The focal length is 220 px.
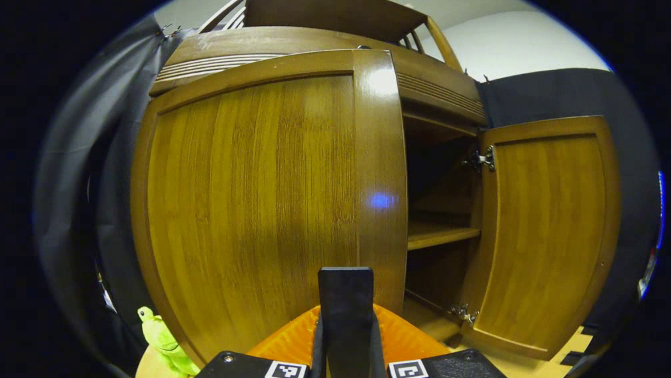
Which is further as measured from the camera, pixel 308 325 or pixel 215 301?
pixel 215 301

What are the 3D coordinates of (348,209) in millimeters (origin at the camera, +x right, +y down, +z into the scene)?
(8, 15, 138)

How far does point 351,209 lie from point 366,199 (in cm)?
1.3

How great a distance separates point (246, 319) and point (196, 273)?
2.10 inches

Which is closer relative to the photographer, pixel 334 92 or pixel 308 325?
pixel 308 325

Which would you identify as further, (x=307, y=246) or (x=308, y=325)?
(x=307, y=246)

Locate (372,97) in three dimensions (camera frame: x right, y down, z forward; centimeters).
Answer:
(2.6, -7.7, 14.2)

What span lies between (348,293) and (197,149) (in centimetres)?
13.7

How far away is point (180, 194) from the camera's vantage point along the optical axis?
11.6 cm

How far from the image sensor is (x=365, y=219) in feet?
0.446

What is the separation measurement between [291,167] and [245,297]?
106 mm

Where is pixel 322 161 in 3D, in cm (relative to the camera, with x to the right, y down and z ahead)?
(-0.8, -2.0, 13.8)

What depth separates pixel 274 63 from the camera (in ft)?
0.422

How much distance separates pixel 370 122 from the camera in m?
0.141

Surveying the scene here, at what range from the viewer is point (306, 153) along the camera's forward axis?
0.444 feet

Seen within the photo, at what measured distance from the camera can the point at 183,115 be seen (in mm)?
118

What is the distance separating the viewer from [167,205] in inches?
4.45

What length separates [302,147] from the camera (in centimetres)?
13.5

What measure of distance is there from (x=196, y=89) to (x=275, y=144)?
8.6 cm

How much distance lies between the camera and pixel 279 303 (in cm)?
12.5
